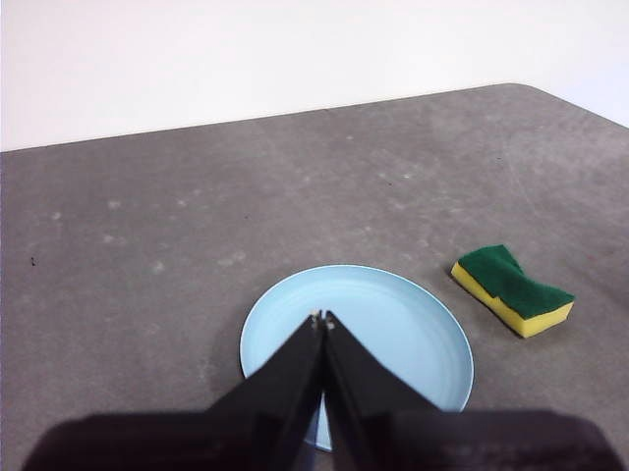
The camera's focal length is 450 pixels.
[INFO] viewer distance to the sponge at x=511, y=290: 45.9 cm
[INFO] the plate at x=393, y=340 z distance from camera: 42.1 cm
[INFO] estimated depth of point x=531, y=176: 71.9 cm
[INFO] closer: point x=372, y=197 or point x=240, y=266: point x=240, y=266
